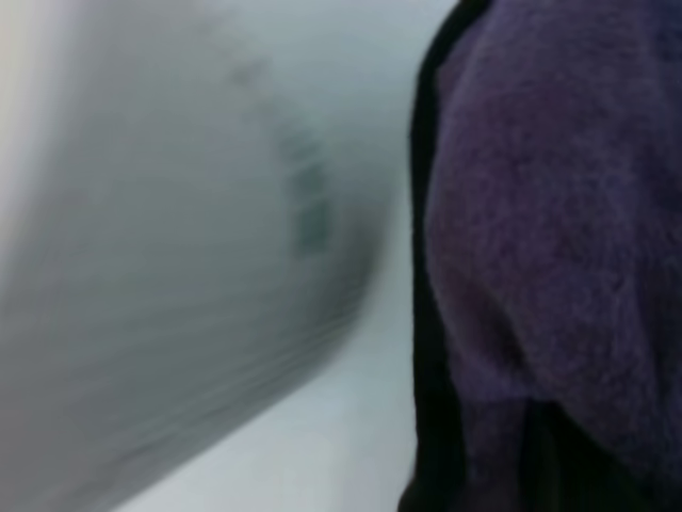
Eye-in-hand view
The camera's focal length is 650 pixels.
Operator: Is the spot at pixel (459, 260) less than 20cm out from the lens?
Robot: Yep.
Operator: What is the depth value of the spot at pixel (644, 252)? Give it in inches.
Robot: 4.1in.
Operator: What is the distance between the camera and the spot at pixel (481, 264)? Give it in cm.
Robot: 11.0cm.
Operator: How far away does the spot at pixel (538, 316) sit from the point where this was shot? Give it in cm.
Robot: 10.6cm.
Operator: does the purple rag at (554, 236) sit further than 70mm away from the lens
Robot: Yep.
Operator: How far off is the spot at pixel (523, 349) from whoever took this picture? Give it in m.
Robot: 0.111m.
